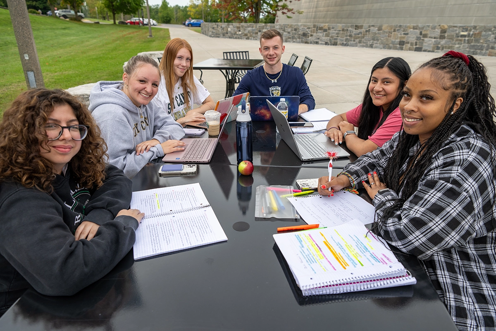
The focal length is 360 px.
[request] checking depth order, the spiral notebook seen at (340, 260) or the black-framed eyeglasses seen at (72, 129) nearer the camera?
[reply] spiral notebook
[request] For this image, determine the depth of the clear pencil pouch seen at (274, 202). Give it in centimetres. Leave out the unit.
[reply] 108.0
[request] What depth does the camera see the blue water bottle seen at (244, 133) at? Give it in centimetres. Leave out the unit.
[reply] 126.4
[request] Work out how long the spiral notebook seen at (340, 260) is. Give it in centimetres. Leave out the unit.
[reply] 32.1
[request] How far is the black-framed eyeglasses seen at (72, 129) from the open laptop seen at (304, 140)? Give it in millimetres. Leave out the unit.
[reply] 962
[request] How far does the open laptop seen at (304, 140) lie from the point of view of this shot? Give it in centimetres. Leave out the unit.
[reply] 158.9
